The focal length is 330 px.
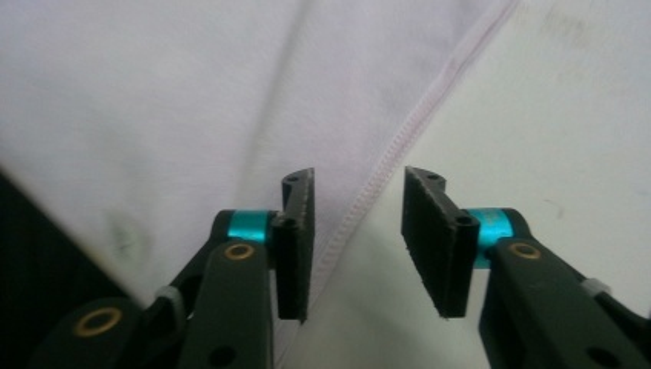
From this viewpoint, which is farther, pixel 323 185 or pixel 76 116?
pixel 76 116

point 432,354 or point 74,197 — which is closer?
point 432,354

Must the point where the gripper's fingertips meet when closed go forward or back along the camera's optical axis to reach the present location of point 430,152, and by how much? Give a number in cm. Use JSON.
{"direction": "forward", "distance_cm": 3.1}

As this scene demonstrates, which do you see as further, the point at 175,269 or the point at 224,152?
the point at 224,152

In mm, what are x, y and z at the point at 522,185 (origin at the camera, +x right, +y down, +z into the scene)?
(78, 0, 131)

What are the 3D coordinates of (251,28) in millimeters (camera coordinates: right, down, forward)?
(-45, -94, 200)

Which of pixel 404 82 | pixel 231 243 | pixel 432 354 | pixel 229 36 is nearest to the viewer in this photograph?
pixel 231 243

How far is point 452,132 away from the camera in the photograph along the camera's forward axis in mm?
148

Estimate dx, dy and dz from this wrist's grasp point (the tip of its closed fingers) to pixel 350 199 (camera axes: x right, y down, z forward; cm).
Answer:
(0.2, 0.0, 2.3)

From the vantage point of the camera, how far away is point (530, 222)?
0.405ft

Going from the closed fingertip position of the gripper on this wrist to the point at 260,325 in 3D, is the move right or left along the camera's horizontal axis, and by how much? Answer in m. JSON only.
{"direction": "left", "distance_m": 0.019}

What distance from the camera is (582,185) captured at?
0.129m

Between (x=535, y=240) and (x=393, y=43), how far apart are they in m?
0.141

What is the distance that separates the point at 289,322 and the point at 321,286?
0.016 metres

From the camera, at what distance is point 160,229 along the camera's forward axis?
0.136m

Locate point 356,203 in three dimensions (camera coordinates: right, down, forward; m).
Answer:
(0.013, 0.008, 0.134)

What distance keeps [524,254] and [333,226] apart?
2.87 inches

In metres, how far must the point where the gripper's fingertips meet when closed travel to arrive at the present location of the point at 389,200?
0.027

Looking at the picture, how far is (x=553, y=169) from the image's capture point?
0.439ft

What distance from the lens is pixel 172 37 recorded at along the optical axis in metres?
0.203

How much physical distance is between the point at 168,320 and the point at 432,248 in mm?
59

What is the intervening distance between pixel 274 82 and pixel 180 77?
0.054 metres

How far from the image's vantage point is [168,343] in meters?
0.058

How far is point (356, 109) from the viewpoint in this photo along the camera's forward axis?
0.523ft

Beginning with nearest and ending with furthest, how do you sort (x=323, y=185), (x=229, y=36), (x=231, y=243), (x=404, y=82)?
(x=231, y=243) < (x=323, y=185) < (x=404, y=82) < (x=229, y=36)

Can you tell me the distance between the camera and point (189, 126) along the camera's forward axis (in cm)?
16.4

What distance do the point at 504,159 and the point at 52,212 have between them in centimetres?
19.8
